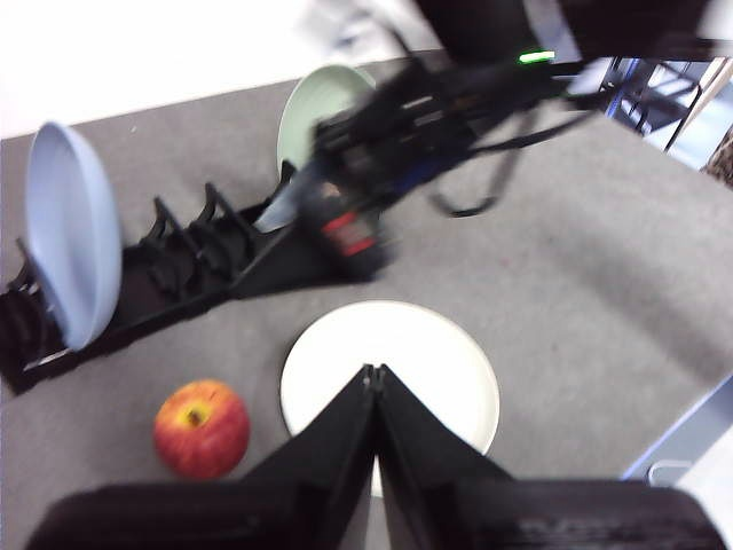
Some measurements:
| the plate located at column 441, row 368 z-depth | 52.9 cm |
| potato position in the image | Potato not found |
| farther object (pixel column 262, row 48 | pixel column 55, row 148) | Pixel column 262, row 48 |
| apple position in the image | column 204, row 429 |
